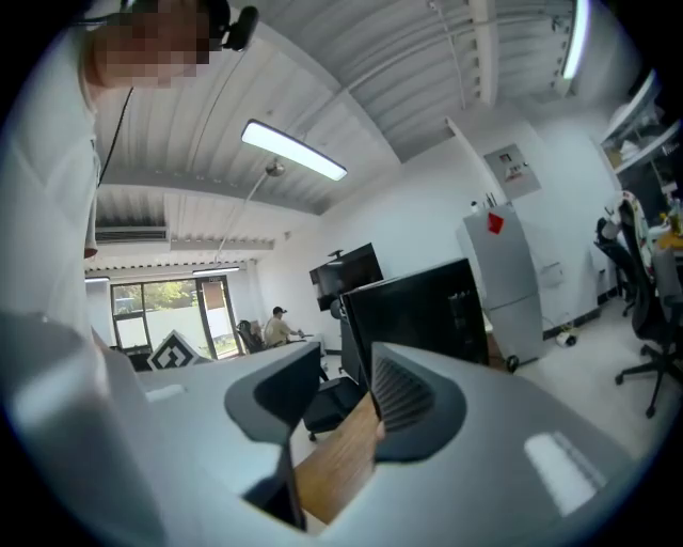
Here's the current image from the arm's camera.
Looking at this photo, what's the depth of the spot at [329, 243]? Answer: Roughly 2.91 m
The spot at [423, 150] is how far from the spot at [333, 181]? Answer: Roughly 1.43 m
What depth would a depth sensor at the camera report for the spot at [388, 165]? Answer: Roughly 2.18 m
Camera distance of the spot at [423, 150]? Answer: Roughly 1.84 m
So how far away from us is the spot at [352, 181] in this picture? Answer: Roughly 2.46 m
What's the z-distance of the spot at [314, 199] from the camera? Answer: Roughly 2.80 m
